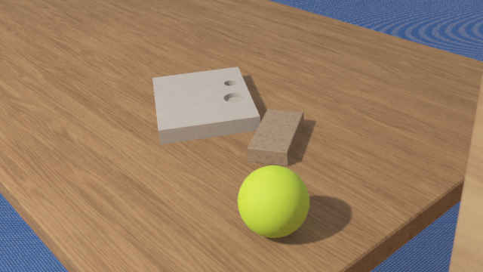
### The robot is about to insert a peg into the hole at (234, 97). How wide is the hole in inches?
1.1 inches

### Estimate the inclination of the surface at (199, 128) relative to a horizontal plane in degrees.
89°

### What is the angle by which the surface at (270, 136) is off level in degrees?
0°

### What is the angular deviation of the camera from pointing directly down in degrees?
59°

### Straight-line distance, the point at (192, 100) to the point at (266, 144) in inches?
5.9 inches

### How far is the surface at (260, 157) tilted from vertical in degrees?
0°

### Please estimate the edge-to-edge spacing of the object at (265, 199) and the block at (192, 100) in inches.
6.1 inches

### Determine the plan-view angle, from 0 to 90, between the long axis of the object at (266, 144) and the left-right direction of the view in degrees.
74°

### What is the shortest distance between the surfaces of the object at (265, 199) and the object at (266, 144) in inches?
3.0 inches

